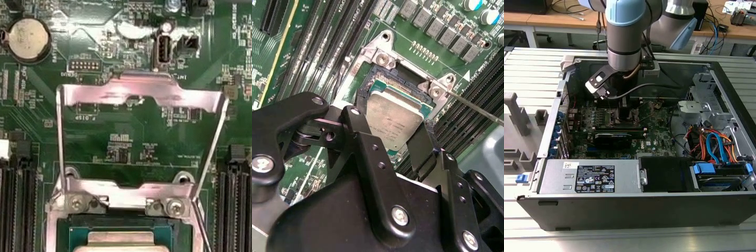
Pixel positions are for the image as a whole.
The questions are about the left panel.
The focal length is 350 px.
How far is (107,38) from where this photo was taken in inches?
6.90

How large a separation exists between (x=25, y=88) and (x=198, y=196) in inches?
3.92

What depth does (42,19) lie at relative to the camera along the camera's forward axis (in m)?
0.17

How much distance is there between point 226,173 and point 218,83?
44 mm

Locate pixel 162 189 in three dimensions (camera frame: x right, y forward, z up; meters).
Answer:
(0.016, 0.160, -0.029)

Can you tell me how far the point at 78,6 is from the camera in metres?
0.17

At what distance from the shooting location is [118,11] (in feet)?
0.58

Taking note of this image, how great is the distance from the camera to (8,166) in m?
0.16

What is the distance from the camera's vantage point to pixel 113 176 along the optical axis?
0.17m

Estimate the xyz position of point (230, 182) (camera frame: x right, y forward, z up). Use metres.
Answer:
(0.049, 0.170, -0.027)

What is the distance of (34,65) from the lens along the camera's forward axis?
172mm

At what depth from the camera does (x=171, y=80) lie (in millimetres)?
121

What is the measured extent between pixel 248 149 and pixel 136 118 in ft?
0.18
